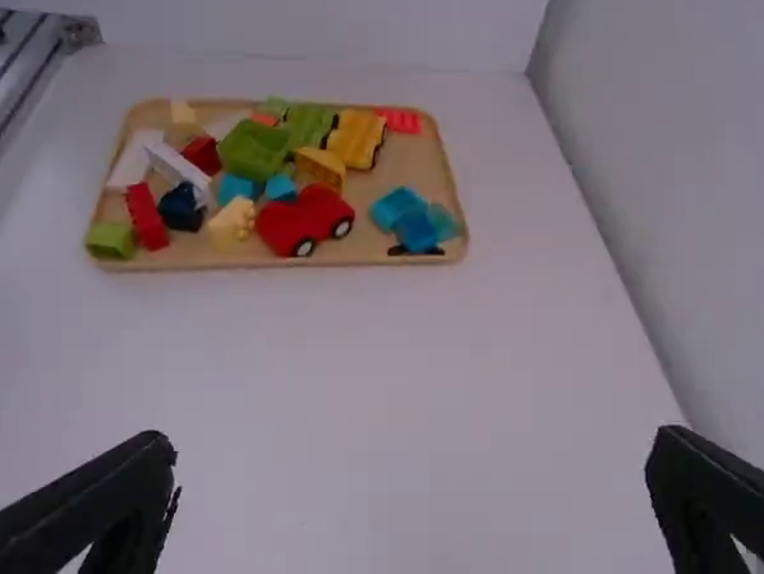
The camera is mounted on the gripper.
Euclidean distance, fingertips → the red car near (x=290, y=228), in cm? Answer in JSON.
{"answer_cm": 41.9}
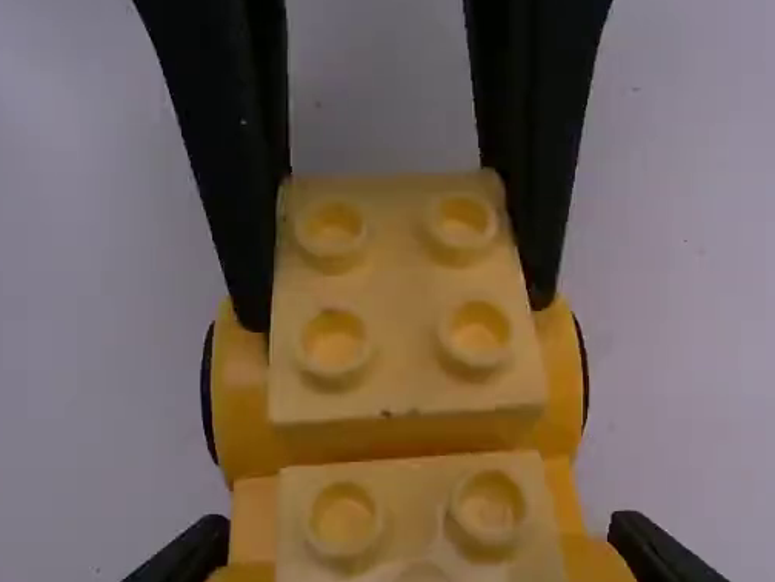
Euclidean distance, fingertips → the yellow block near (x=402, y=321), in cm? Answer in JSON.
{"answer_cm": 4.2}
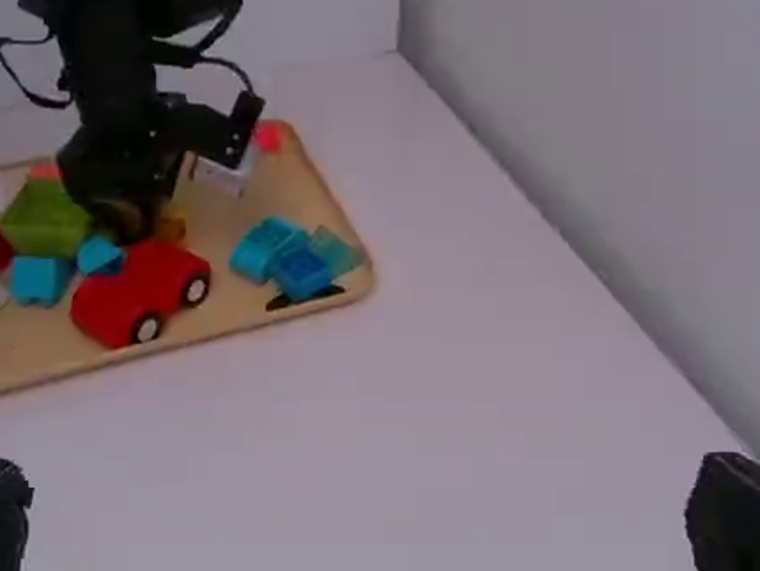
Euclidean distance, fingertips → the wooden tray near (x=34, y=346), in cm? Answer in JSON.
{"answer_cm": 44.8}
